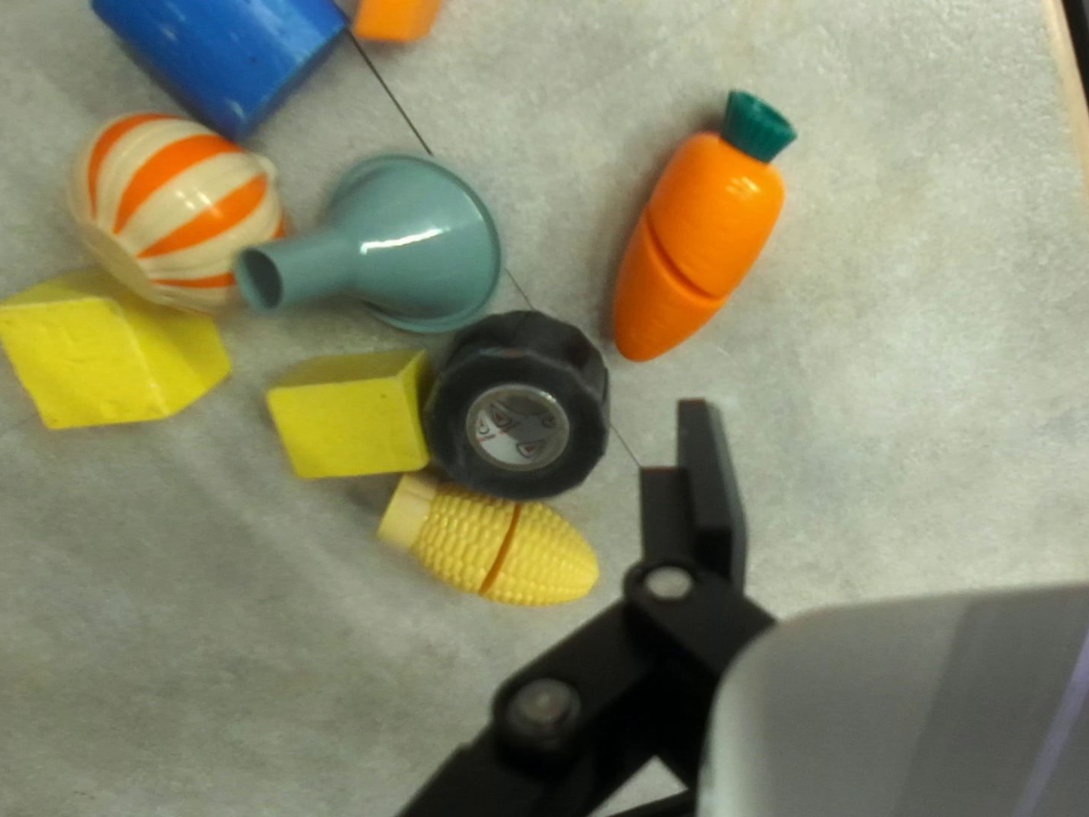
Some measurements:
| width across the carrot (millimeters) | 33 |
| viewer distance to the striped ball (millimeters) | 193 |
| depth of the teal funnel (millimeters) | 221 |
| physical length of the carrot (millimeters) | 80 |
